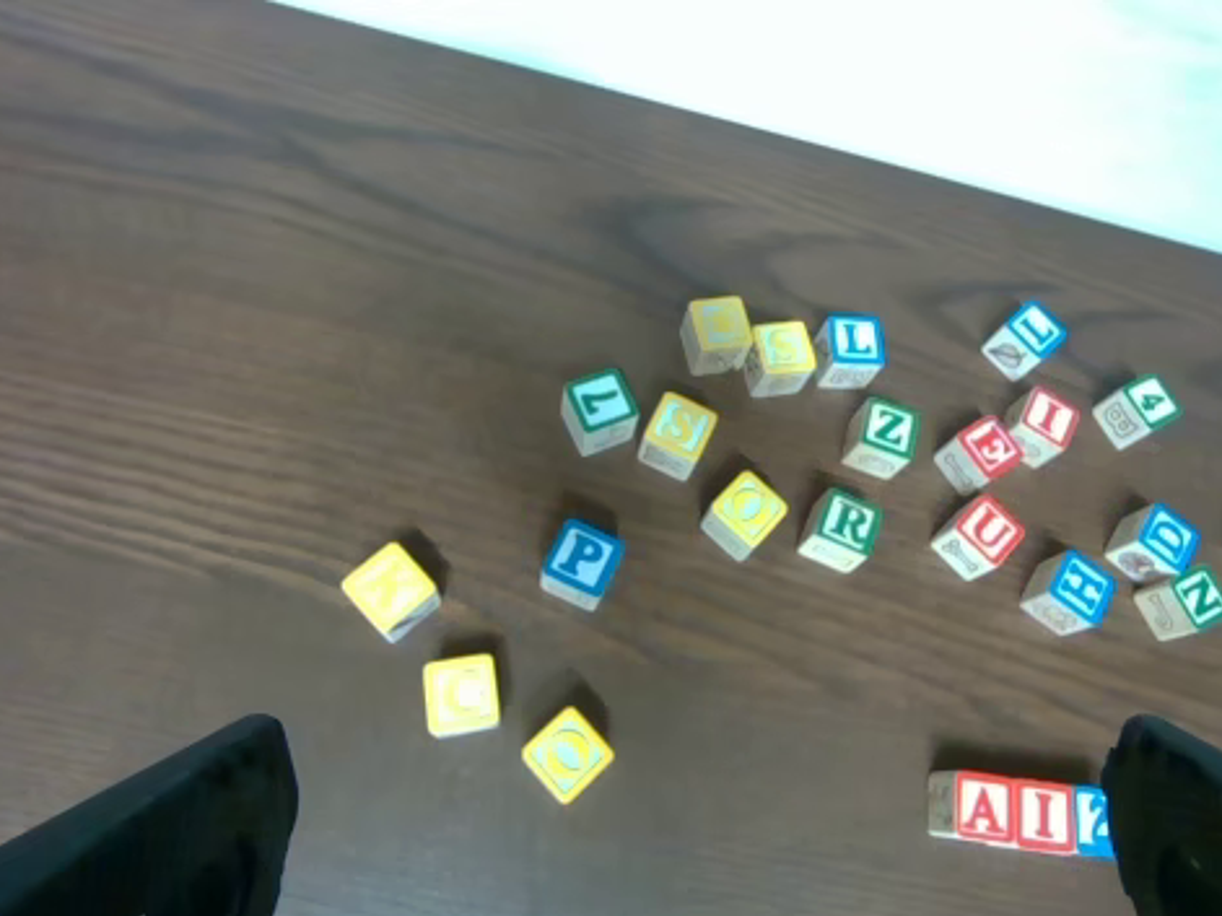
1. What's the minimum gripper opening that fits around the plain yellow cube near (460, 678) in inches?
1.2 inches
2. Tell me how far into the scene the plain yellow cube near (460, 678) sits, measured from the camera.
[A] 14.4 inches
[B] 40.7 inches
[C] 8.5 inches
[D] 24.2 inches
A
